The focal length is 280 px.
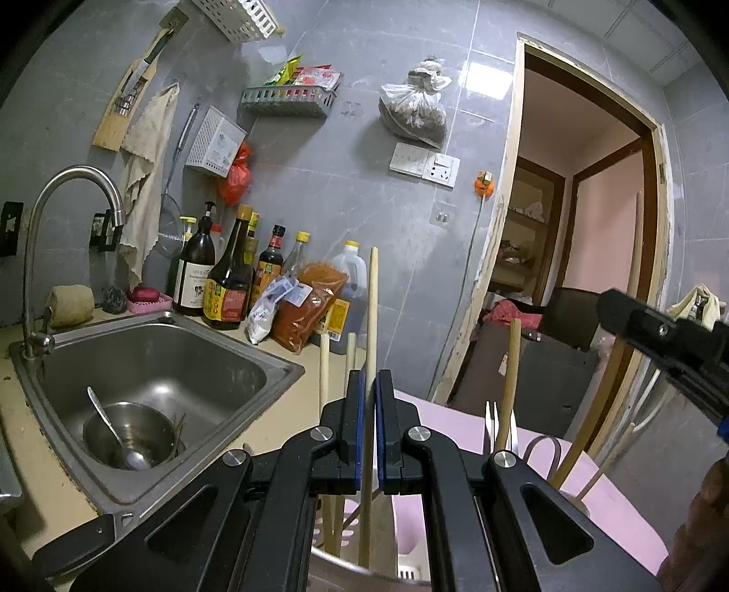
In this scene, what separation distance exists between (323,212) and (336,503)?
692mm

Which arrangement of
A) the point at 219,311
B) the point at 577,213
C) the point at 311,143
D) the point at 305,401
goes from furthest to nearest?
the point at 577,213
the point at 311,143
the point at 219,311
the point at 305,401

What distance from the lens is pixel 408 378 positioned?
72.2cm

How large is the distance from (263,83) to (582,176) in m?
2.043

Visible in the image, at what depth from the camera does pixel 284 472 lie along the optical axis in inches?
2.47

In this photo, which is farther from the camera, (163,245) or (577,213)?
(577,213)

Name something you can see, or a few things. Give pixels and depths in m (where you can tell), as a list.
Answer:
- steel sink (151, 360): 0.444 m
- fork (490, 421)
- steel bowl (137, 437)
- spoon (110, 424)

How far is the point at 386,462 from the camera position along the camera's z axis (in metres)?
0.073

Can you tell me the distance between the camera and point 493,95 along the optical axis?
23.27 inches

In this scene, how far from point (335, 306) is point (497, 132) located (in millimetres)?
654

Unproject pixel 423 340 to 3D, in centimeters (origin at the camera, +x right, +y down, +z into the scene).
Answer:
(14.5, 8.6, 70.5)

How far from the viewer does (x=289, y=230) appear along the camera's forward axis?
71.6cm

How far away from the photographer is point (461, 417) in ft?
1.503

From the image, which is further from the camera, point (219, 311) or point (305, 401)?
point (219, 311)

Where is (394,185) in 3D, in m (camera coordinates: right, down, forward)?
(0.073, -0.312, 0.665)

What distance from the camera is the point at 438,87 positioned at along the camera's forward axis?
54.4 centimetres

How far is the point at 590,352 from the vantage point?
100.8 cm

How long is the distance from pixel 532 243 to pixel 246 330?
208.8 cm
